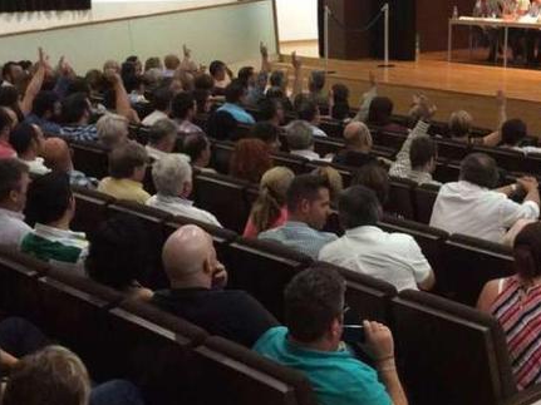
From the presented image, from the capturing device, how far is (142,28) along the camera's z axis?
478 inches

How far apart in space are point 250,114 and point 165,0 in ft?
26.0

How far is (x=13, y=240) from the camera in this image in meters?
3.90

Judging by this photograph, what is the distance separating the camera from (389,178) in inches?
200

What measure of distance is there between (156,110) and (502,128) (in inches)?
103

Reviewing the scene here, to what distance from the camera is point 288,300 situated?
8.30 feet

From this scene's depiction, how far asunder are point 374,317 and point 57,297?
100 cm

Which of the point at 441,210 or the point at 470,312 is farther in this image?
the point at 441,210

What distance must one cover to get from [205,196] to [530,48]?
874 cm

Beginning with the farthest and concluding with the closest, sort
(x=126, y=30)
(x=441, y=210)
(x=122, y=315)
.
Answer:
(x=126, y=30)
(x=441, y=210)
(x=122, y=315)

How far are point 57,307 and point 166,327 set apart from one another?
21.7 inches

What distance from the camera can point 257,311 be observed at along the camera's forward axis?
286cm

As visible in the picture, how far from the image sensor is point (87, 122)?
6.89 metres

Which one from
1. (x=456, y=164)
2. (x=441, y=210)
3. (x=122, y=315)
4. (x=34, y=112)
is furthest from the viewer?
(x=34, y=112)

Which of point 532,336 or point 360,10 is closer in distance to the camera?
point 532,336

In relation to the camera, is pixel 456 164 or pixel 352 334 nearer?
pixel 352 334

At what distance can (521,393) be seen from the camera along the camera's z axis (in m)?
2.92

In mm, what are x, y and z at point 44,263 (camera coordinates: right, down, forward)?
(-744, 203, 3251)

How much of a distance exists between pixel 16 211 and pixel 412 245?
162cm

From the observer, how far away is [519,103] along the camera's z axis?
31.6ft

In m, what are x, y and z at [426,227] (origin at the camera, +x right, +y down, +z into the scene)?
(0.66, 0.11, 4.02)

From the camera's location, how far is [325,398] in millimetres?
2491

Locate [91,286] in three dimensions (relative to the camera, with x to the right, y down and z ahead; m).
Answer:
(-0.54, 0.25, 2.94)
